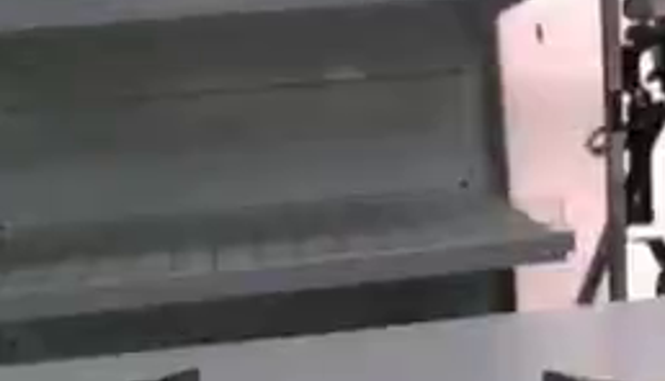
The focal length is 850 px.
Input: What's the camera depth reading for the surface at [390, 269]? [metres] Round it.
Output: 1.1m
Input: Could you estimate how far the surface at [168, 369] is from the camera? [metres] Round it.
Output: 0.6m
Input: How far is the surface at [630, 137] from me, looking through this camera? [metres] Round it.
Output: 1.4m
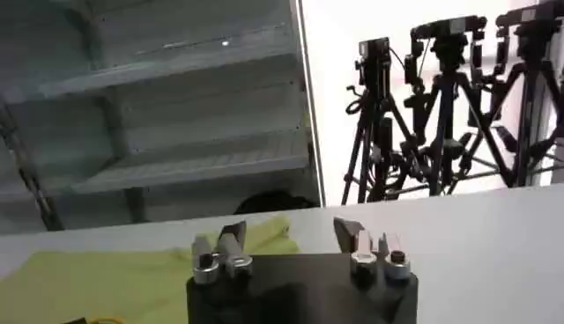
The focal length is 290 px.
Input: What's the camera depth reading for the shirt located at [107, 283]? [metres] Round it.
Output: 0.4m
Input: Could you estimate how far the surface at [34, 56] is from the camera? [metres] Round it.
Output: 1.0m
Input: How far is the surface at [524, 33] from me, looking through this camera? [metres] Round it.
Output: 1.0m
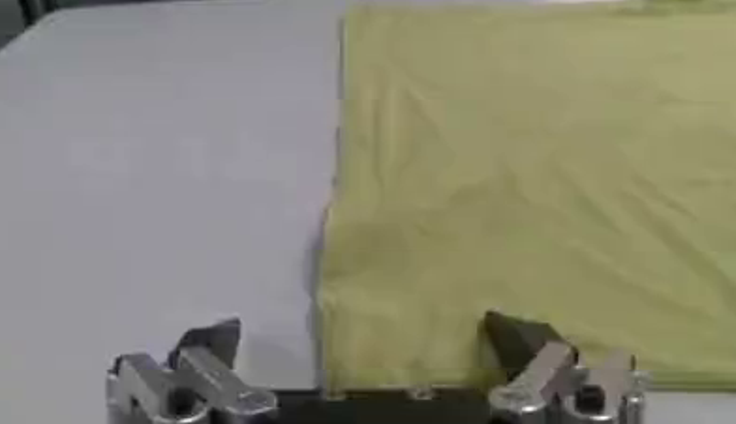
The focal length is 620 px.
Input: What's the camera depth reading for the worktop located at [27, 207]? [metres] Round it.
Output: 0.3m
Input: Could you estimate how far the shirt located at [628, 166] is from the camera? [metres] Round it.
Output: 0.3m
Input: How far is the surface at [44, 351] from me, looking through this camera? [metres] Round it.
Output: 0.2m
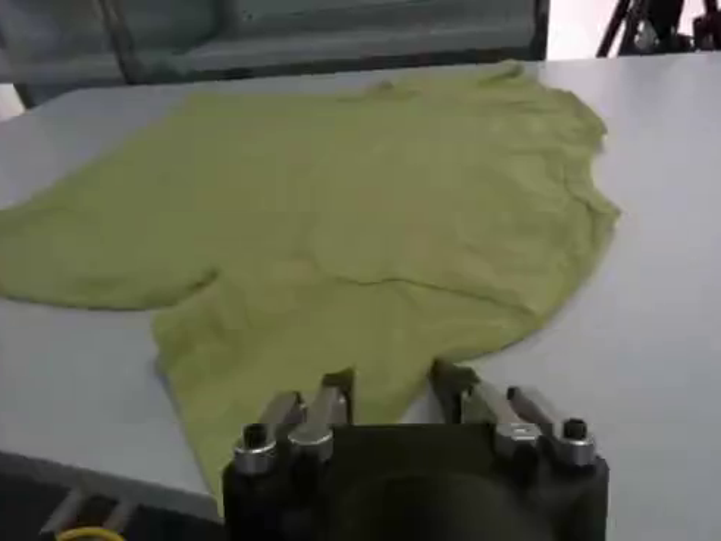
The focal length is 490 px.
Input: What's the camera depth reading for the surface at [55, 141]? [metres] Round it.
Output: 0.6m
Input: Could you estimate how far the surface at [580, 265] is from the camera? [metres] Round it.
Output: 0.3m
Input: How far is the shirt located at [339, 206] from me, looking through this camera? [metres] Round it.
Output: 0.3m
